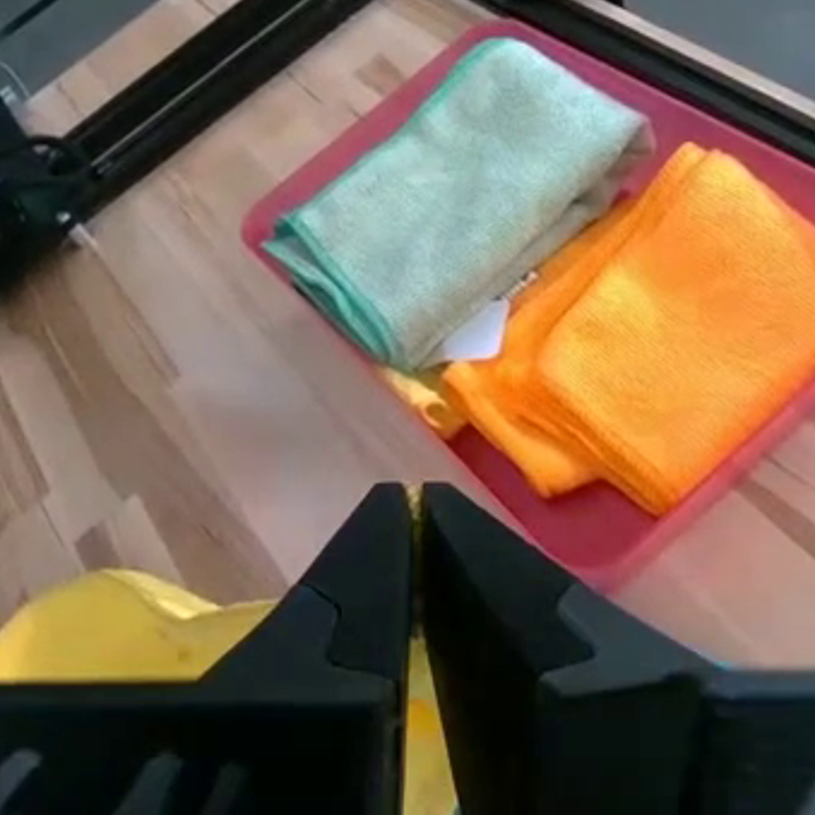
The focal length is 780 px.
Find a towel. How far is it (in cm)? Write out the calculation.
Position in the image: (501, 169)
Edge pixels: (328, 315), (586, 87)
Apparent span = √((586 − 328)² + (315 − 87)²) = 344 px
True span ≈ 16.2 cm
Distance = focal length × true span / apparent span = 780 × 16.2 / 344 = 36.7 cm
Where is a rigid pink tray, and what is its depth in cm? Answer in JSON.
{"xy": [602, 537], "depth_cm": 33.2}
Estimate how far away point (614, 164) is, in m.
0.360
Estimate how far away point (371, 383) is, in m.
0.409
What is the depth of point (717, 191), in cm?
32.2
